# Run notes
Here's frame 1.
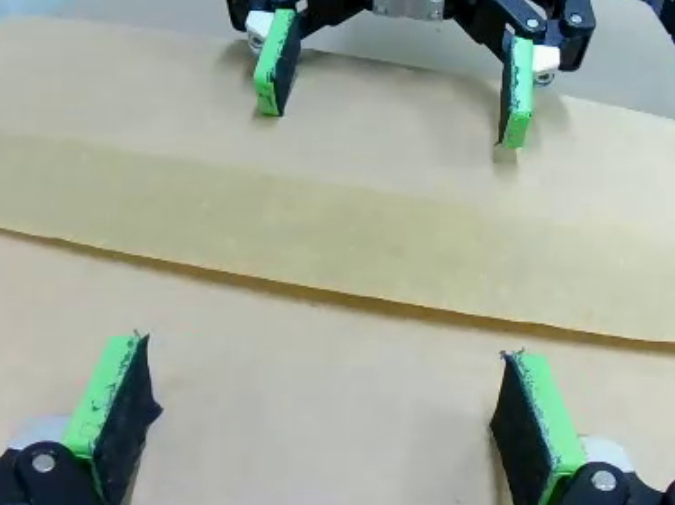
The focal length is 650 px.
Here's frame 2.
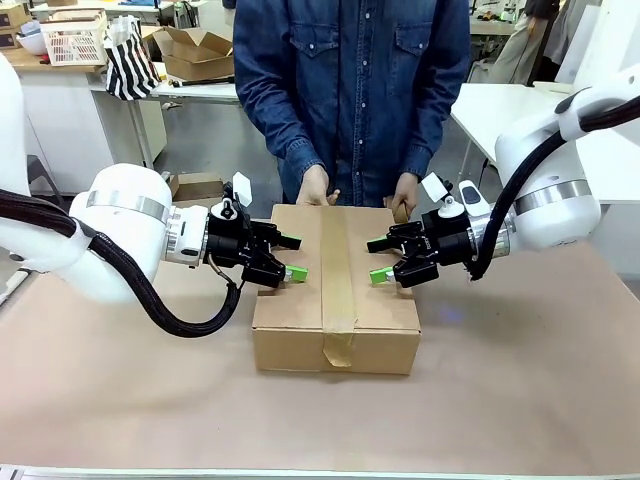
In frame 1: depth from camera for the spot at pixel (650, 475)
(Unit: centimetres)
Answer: around 13.3 centimetres
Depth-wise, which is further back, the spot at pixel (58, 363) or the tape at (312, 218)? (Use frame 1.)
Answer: the tape at (312, 218)
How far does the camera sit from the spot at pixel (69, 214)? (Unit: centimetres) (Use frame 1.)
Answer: around 17.7 centimetres
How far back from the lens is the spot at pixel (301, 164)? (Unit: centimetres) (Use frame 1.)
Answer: around 20.1 centimetres
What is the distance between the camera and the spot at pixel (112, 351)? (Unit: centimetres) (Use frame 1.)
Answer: around 12.3 centimetres
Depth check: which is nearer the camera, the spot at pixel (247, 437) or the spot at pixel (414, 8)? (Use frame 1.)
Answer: the spot at pixel (247, 437)
